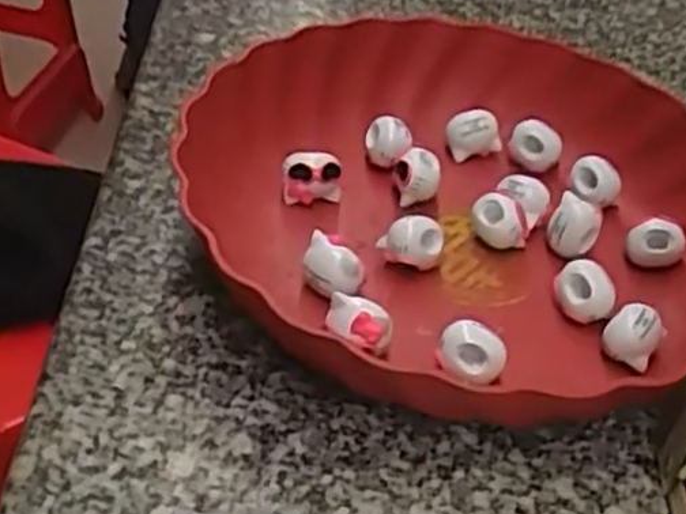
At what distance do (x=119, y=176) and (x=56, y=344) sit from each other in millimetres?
108

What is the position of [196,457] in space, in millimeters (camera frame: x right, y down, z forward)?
(-49, 68, 311)

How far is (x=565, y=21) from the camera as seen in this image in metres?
0.60

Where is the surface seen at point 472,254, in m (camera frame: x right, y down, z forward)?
(0.058, -0.001, 0.409)

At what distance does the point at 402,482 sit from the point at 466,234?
14.4cm

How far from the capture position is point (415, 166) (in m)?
0.42

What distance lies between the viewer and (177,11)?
1.820ft

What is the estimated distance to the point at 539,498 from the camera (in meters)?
0.31

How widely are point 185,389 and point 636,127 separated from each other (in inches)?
9.86

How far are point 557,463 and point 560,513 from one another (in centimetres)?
2.2

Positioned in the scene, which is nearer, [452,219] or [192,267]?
[192,267]

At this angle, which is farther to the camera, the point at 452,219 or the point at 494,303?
the point at 452,219

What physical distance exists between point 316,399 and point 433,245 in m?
0.09

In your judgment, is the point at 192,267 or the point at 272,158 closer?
the point at 192,267

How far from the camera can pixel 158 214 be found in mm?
410

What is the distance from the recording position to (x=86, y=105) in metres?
1.95

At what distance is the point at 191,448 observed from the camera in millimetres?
314

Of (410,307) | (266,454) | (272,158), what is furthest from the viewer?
(272,158)

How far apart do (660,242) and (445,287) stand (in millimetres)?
99

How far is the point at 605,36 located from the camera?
60.6 cm

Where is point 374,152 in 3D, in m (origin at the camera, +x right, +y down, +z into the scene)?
(0.016, -0.049, 0.445)

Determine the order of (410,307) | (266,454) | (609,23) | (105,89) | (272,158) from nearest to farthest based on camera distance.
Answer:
(266,454) < (410,307) < (272,158) < (609,23) < (105,89)

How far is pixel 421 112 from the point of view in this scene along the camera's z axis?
46.7 centimetres
